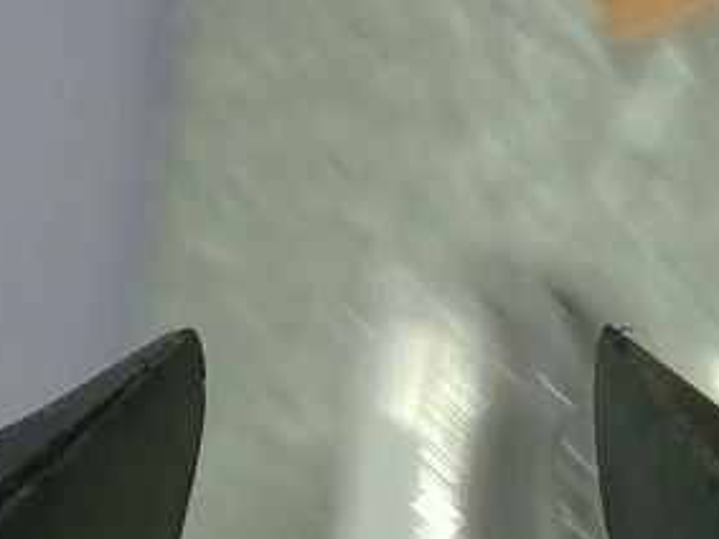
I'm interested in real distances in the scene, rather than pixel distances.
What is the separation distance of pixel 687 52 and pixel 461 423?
177 millimetres

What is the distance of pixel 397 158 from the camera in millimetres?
544

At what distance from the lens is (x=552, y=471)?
1.340ft

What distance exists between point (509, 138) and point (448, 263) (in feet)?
0.23

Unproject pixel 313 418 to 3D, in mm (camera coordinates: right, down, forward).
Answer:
(-25, 82, 562)

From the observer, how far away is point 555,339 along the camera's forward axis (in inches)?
16.93

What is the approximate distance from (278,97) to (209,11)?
152 millimetres

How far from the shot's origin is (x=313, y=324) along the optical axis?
0.58m

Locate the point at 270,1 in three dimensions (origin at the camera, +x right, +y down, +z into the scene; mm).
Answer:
(-61, -186, 693)

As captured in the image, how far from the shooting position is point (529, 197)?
458 millimetres

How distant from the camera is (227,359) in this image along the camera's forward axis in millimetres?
650

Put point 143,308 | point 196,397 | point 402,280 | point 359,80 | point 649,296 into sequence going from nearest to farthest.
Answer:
point 196,397 → point 649,296 → point 402,280 → point 359,80 → point 143,308

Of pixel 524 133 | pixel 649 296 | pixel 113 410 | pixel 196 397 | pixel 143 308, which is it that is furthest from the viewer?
pixel 143 308

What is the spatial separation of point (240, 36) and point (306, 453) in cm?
31.7

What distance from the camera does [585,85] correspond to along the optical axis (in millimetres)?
443

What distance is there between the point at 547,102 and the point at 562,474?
169 mm

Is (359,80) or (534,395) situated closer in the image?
(534,395)

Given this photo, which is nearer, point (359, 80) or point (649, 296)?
point (649, 296)

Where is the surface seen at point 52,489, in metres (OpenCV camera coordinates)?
(-0.028, 0.020, 0.095)

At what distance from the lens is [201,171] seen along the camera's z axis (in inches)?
28.66

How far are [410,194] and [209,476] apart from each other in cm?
23.6

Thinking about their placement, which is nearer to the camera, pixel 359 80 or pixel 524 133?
pixel 524 133

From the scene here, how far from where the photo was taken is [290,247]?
613 mm
